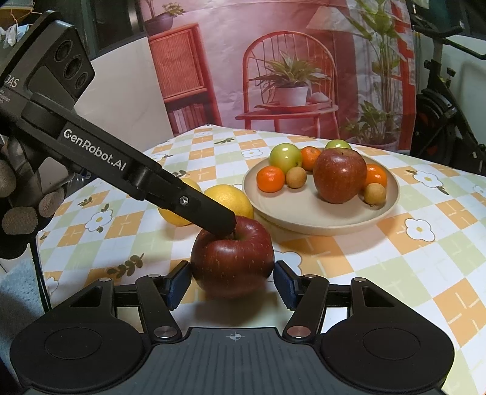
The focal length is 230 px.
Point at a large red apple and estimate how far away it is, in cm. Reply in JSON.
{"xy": [228, 268], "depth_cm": 12.4}
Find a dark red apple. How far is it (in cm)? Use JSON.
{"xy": [340, 169], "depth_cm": 21.4}
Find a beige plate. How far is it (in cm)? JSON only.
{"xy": [297, 210], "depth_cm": 25.2}
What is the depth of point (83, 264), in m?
0.241
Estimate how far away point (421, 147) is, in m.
0.902
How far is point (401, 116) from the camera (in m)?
0.846
